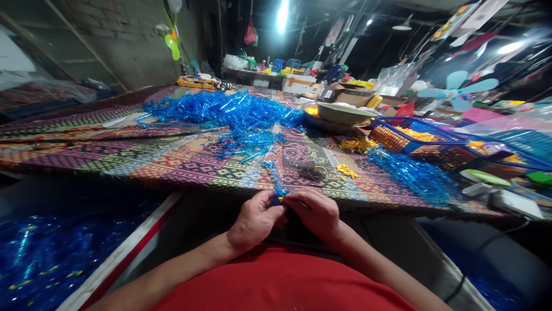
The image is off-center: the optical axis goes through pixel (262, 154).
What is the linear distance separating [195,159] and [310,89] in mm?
2486

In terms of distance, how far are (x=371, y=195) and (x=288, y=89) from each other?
232.7cm

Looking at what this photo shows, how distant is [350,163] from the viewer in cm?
50.1

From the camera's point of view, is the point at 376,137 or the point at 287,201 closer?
the point at 287,201

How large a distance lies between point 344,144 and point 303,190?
0.490 meters

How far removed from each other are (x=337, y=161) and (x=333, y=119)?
0.839 ft

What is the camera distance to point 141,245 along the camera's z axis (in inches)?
13.11

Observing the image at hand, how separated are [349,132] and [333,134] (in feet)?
0.380

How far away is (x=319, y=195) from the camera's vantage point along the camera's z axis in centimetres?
23.0

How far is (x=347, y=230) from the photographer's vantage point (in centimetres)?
23.4

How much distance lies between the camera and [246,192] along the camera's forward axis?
34.0cm

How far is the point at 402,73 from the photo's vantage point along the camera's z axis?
107.8 centimetres

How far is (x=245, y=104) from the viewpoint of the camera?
2.225ft

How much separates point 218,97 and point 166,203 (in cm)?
63.7

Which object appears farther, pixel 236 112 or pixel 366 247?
pixel 236 112

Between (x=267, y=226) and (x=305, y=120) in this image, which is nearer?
(x=267, y=226)

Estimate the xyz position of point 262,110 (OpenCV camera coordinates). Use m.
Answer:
(0.002, -0.292, 0.674)

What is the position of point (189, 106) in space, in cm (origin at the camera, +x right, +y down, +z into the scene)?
(-33.4, -29.7, 63.1)

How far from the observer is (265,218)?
215 millimetres

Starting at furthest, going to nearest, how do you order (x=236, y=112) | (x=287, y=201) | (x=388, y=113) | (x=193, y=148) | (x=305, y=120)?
(x=388, y=113) > (x=305, y=120) > (x=236, y=112) > (x=193, y=148) > (x=287, y=201)

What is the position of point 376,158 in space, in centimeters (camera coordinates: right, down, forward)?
(45.3, 1.5, 53.9)

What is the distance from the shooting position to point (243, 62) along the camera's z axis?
8.407 ft

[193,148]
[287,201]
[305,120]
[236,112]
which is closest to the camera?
[287,201]
